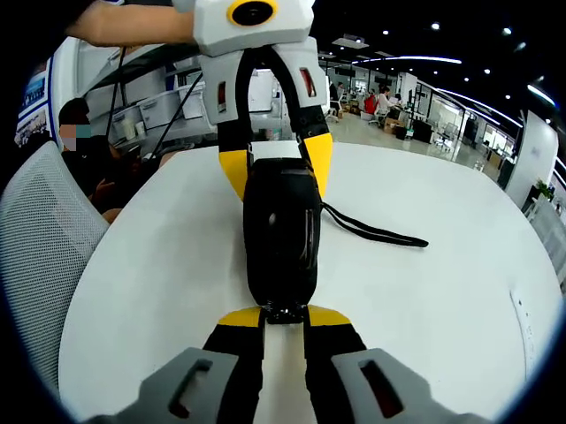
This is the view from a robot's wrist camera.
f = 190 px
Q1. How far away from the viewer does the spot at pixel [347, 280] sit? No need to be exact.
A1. I'd say 6 in.

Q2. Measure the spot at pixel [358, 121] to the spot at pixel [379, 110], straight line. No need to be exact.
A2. I'd say 26 in.

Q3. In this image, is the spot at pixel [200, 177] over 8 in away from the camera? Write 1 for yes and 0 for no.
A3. 1

